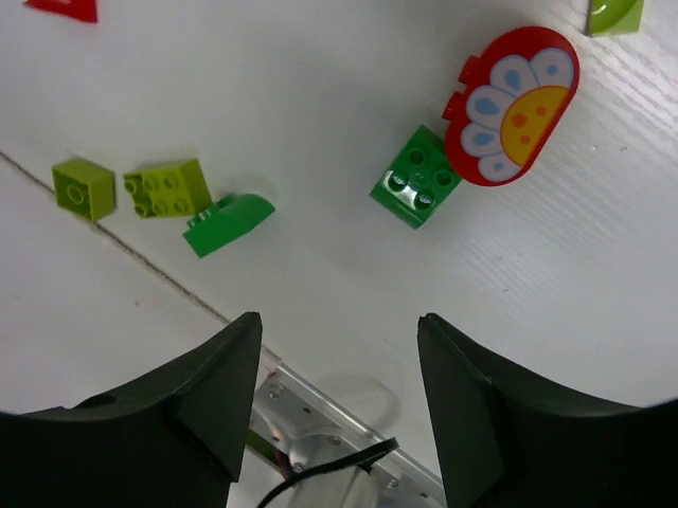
> The spot at pixel (x=83, y=36) from the spot at pixel (x=94, y=41), distance? (in cm)
About 0.8 cm.
> Find the depth of the spot at pixel (x=94, y=41). (in cm)
About 24.3 cm.
> The spot at pixel (x=157, y=437) closer than 20 cm to the lens? Return a boolean.
True
> What is the depth value of the spot at pixel (x=247, y=478)? (in cm)
About 43.5 cm.
> Depth of the spot at pixel (x=83, y=36) from the viewer? (in cm)
About 24.4 cm.
> Work out how far the spot at pixel (x=535, y=432) is from the camera's viewpoint. (in cm)
About 6.0 cm.
